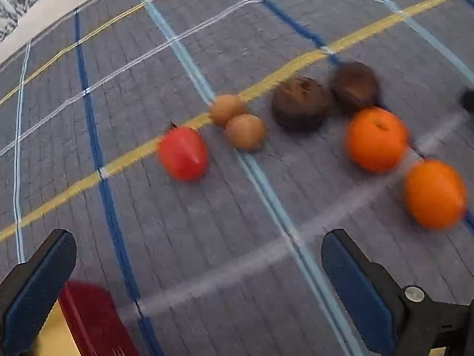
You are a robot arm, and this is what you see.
Looking from the camera, where would a wedge on the dark brown fruit at (302, 101) stop it from drifting sideways into the red tomato at (182, 152), left or right?
Left.

Which side of the red tomato at (182, 152) needs a block so the dark brown fruit at (302, 101) can't slide sideways into it, right or left, from the camera's view?
Right.

